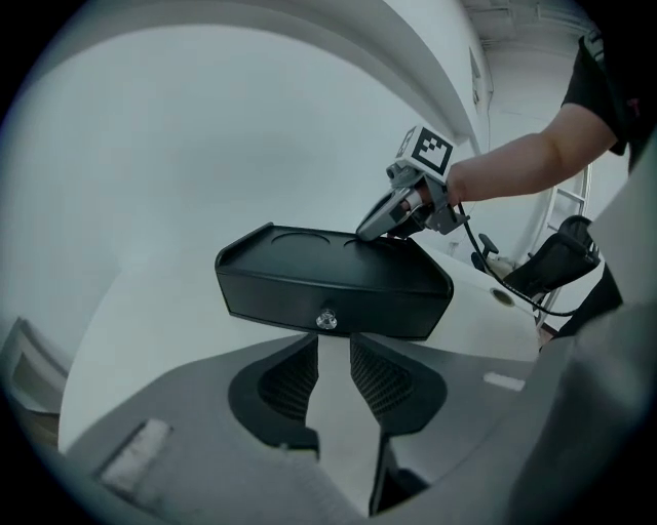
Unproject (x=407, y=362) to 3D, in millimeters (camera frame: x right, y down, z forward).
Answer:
(38, 50, 64)

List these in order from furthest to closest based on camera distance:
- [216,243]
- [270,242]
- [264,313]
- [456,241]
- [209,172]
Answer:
[456,241] → [216,243] → [209,172] → [270,242] → [264,313]

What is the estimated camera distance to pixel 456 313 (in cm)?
20.2

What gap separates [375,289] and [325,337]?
3.20 inches

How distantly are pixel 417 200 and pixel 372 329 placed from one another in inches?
6.87

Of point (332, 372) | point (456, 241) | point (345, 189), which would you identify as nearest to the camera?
point (332, 372)

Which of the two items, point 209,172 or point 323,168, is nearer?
point 209,172

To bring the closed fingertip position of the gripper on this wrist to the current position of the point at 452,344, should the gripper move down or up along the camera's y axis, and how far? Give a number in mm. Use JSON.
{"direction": "down", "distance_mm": 55}

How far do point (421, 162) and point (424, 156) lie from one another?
0.033 feet

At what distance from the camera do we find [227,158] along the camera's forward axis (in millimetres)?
265

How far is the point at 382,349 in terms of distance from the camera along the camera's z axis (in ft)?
0.272

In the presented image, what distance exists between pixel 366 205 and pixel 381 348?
559mm

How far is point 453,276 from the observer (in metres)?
0.296

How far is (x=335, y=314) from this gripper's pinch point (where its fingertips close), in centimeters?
3.4

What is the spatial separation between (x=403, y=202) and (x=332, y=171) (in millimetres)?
304

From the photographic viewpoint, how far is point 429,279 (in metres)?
0.145

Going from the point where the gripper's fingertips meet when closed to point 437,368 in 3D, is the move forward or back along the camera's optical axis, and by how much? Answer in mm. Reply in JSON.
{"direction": "back", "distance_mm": 59}

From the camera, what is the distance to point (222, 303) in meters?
0.190

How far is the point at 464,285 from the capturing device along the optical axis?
0.269 metres

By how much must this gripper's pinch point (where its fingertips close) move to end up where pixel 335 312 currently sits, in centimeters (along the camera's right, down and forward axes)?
(-0.3, -0.4, 3.3)

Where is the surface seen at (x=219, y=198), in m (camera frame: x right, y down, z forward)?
(-0.250, -0.142, 0.293)

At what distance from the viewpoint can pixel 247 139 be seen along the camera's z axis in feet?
0.878

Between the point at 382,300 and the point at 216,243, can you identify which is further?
the point at 216,243

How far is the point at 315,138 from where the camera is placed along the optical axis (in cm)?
34.3

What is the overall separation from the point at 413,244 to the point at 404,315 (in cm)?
12.1

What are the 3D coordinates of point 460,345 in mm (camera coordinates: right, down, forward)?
(171, 111, 153)

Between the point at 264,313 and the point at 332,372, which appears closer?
the point at 332,372
